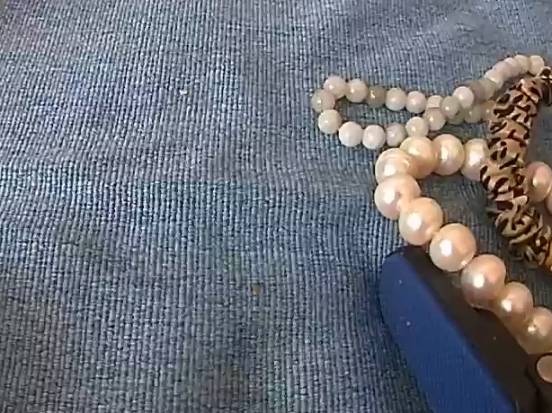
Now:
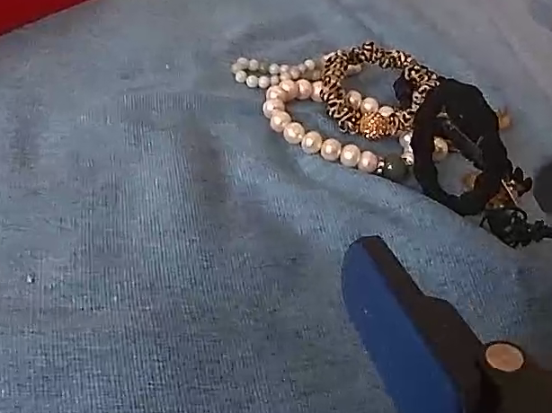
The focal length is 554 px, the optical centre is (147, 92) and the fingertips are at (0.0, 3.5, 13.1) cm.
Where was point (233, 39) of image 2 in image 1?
[319, 26]
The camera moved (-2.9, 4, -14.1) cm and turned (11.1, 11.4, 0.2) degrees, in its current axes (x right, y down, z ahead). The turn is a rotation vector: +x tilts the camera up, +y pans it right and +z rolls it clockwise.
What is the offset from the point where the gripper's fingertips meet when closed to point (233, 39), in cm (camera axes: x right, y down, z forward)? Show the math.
In image 1: (319, 26)
Lens distortion: small
Without the rotation = (319, 26) rotated by (-11.1, -11.4, -0.2) degrees = (203, 134)
Shift in y = 134 - 39 = 95 px
Pixels from centre = 134 - 92 = 42 px
Depth = (focal length * move down - pixels from centre * move ahead) / shift = (554 * 4 - 42 * (-14.1)) / 95 = (2216 - (-592.2)) / 95 = 2808.2 / 95 = 29.6 cm
Right of the camera = (x - centre x) * depth / focal length = (233 - 147) * 29.6 / 554 = 4.6 cm
Down from the camera = (y - centre y) * depth / focal length = (39 - 92) * 29.6 / 554 = -2.8 cm
From the fingertips = (right, down, depth) - fingertips = (4.6, -2.8, 29.6) - (0.0, 3.5, 13.1) = (4.6, -6.3, 16.5) cm
Between the fingers? no
